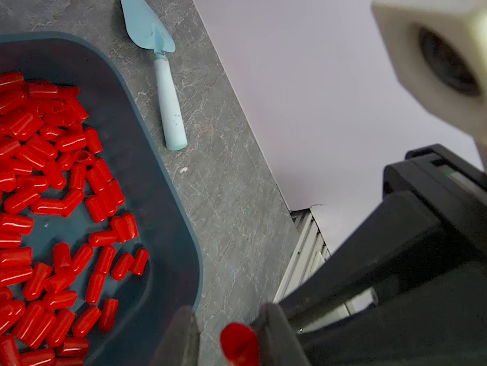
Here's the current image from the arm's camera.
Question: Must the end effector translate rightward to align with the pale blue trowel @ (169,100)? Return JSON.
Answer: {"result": false}

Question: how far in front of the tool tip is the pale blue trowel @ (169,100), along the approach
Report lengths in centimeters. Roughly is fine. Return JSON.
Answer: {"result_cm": 29}

